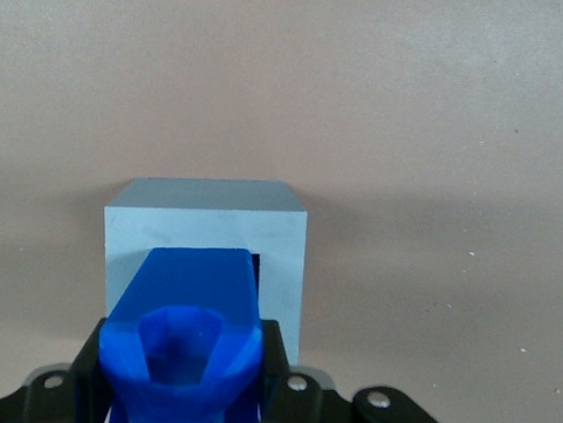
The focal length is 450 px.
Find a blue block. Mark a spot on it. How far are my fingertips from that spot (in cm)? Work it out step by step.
Where the fingertips would meet: at (194, 332), depth ≈ 15.5 cm
Blue block: at (179, 341), depth ≈ 13.8 cm
Forward = object depth − fingertip depth = 13.8 − 15.5 = -1.7 cm
Right of the fingertips ≈ -0.4 cm
Down from the fingertips ≈ -0.3 cm
Total distance = √(forward² + right² + down²) = √((-1.7)² + (-0.4)² + (-0.3)²) = 1.8 cm
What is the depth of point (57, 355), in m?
0.295
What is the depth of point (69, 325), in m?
0.292
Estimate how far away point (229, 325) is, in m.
0.130
